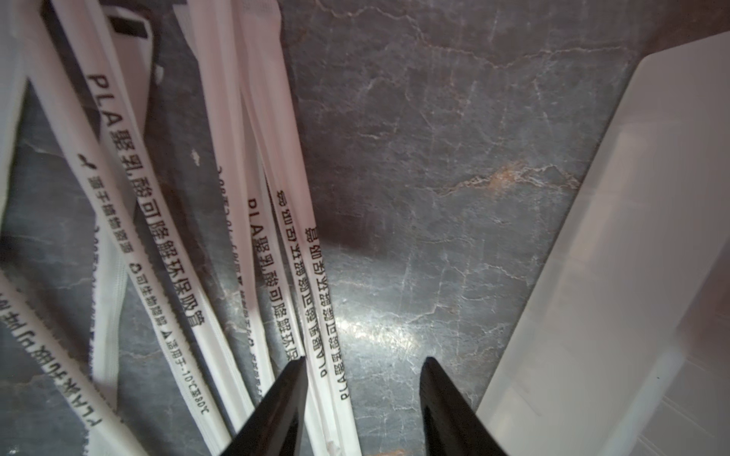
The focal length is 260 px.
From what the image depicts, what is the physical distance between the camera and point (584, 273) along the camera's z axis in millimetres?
126

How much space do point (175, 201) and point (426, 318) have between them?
0.13 meters

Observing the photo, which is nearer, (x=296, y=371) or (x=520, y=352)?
(x=296, y=371)

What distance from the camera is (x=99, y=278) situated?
3.96 inches

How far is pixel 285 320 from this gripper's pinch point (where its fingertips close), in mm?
48

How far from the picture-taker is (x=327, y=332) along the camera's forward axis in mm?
132

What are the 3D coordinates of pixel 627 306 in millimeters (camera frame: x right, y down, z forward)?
(112, 32, 107)

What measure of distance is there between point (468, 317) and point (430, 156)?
9.0cm

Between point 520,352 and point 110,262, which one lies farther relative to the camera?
point 520,352

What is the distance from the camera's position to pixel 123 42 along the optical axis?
0.279 feet

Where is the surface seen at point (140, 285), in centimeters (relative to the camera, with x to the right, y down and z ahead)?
(-8.6, 2.2, 9.9)

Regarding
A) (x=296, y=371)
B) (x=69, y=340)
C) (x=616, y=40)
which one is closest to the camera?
(x=296, y=371)

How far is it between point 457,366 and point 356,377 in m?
0.06

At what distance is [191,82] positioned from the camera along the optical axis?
9.7 cm

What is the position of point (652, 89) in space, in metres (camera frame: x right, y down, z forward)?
(0.136, -0.060, 0.120)

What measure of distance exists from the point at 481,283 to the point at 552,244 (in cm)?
4.7

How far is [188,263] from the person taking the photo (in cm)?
10.7

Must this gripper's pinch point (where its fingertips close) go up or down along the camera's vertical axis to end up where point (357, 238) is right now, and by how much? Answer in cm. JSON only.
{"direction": "up", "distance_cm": 4.5}

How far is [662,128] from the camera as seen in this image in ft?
0.37

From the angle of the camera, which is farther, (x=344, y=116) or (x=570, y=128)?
(x=570, y=128)

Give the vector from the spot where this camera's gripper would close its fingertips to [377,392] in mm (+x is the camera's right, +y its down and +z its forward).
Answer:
(9, 40, 53)

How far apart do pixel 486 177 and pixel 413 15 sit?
3.00 inches

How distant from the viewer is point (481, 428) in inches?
2.46

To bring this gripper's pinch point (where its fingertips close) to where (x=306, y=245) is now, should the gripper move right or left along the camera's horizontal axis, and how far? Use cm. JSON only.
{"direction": "left", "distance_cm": 2.6}

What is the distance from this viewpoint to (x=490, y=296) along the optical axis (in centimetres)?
14.8

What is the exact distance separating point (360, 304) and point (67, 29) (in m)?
0.14

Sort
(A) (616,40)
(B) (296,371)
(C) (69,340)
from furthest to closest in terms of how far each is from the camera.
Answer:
1. (A) (616,40)
2. (C) (69,340)
3. (B) (296,371)
